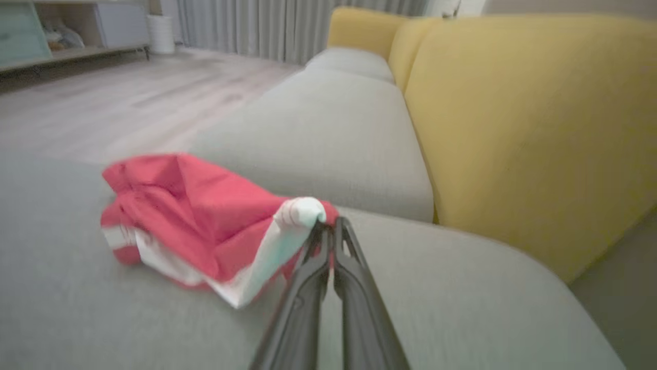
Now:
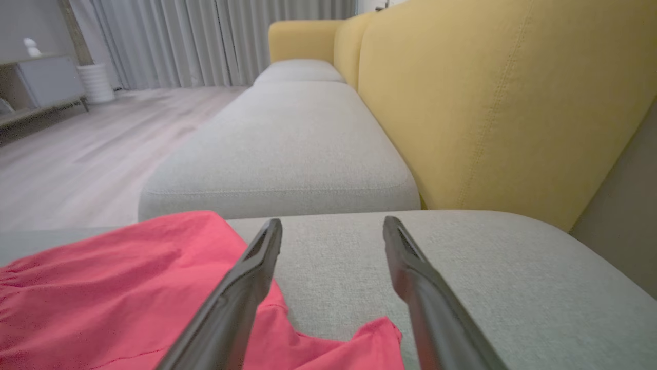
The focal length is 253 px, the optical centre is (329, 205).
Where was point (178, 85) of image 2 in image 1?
[235, 51]
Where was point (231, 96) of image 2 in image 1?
[282, 73]
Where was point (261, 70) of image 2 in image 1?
[316, 52]
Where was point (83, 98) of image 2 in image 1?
[146, 47]
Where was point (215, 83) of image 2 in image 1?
[270, 56]
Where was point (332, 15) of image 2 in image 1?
[399, 9]
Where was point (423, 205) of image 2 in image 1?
[435, 220]
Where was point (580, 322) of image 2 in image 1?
[534, 355]
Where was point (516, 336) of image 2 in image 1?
[471, 348]
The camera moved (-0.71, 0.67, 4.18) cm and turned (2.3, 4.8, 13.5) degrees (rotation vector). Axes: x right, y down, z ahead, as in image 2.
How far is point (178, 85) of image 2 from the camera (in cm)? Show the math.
Match in image 1: (235, 51)
Lens distortion: small
Without the rotation = (235, 51) rotated by (-2.3, -4.8, -13.5) degrees = (179, 87)
Disparity in y = 87 − 85 = 2 px, too small to triangulate
Depth by eye ≈ 307.7 cm
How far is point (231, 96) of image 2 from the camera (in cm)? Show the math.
Match in image 1: (282, 73)
Lens distortion: small
Without the rotation = (282, 73) rotated by (-2.3, -4.8, -13.5) degrees = (232, 100)
Disparity in y = 100 − 96 = 4 px, too small to triangulate
Depth by eye ≈ 263.6 cm
